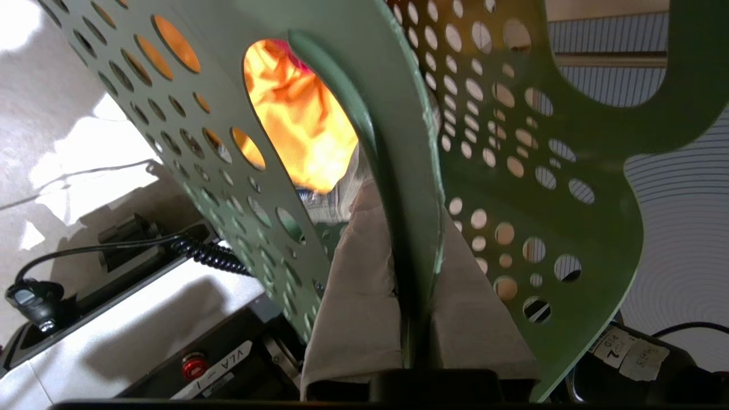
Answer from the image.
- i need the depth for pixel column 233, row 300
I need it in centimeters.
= 42.6
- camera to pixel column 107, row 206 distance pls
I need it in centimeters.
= 56.0
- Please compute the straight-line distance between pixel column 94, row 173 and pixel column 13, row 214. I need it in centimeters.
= 11.4
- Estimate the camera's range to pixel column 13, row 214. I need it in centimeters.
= 51.5
